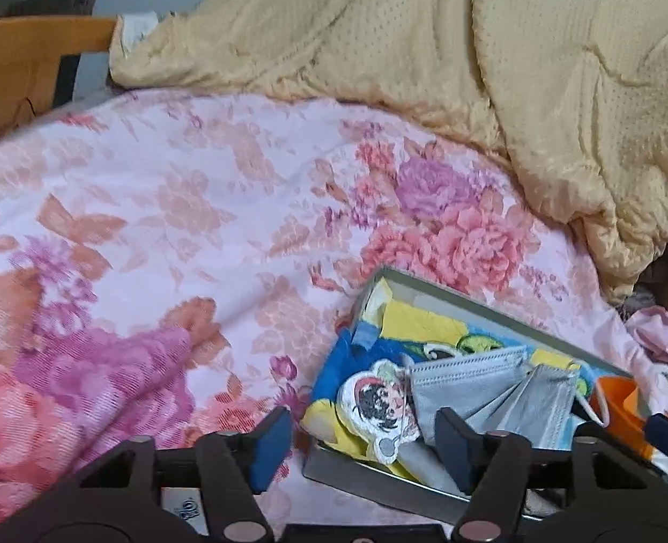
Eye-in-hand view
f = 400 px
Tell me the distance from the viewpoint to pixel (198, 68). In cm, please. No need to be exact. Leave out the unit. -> 53
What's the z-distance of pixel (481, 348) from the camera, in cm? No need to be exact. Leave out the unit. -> 39
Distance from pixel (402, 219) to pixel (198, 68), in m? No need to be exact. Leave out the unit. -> 0.38
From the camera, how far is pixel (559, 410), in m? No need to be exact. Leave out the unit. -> 0.20
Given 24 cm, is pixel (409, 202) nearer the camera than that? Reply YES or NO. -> NO.
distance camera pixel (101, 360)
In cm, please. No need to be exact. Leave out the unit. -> 18
